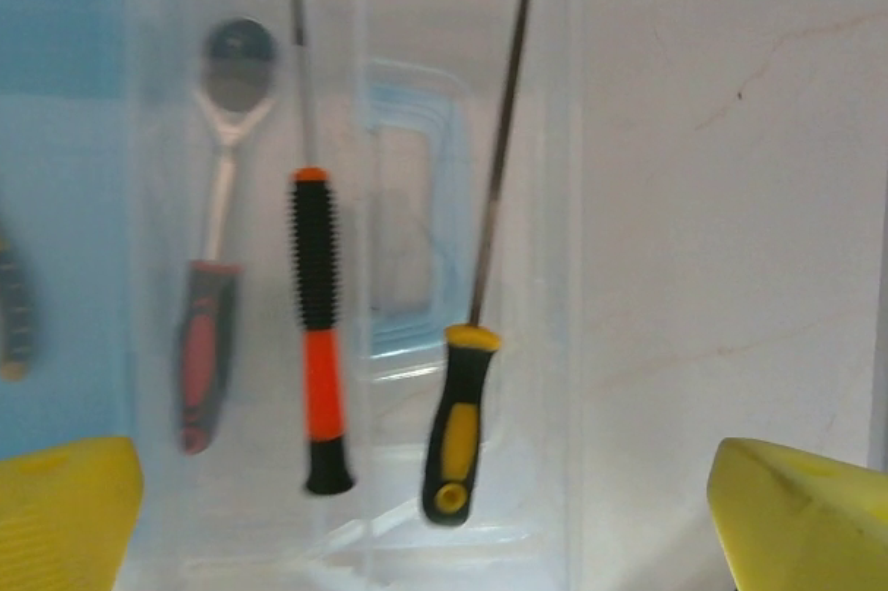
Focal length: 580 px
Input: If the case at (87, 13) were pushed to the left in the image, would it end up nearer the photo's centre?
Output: no
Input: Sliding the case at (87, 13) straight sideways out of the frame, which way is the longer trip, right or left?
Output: right
